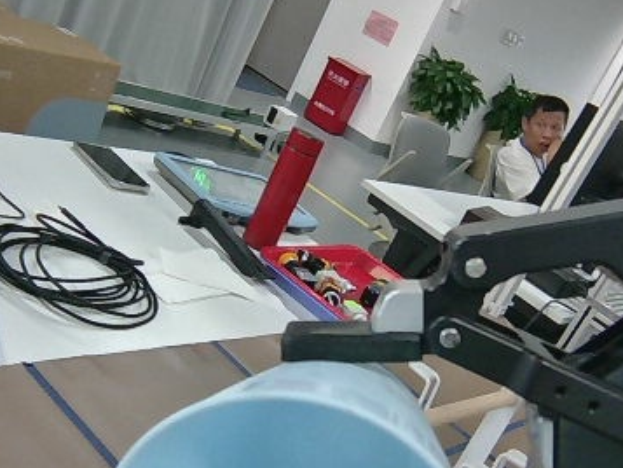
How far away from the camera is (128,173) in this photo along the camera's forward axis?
140.5 cm

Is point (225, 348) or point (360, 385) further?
point (225, 348)

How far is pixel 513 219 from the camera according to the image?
0.920 ft

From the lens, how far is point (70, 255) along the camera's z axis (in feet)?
3.461

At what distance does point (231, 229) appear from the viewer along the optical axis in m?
1.339

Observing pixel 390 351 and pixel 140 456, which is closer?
pixel 140 456

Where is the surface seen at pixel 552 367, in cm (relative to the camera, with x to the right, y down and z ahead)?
(7.5, 4.1, 25.1)

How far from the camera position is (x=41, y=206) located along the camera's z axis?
3.779 feet

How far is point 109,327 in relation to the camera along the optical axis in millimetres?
937

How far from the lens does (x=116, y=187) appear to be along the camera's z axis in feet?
4.386

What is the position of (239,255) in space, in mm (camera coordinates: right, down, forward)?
(-114, 35, 1283)

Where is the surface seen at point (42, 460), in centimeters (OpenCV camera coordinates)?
(-20.3, 17.1, 60.5)

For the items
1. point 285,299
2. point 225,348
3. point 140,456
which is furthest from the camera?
point 285,299

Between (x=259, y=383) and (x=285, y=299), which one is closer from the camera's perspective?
(x=259, y=383)

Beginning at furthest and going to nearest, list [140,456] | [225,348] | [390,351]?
[225,348], [390,351], [140,456]

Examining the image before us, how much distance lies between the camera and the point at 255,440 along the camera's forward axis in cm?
25.0

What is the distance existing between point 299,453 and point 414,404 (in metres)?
0.041

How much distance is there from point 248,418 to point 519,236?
102 millimetres

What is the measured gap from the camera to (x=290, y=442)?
256mm

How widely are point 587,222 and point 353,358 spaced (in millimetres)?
86

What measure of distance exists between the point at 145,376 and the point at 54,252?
0.340m

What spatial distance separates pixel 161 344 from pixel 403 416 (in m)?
0.787

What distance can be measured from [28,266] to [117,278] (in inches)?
4.65
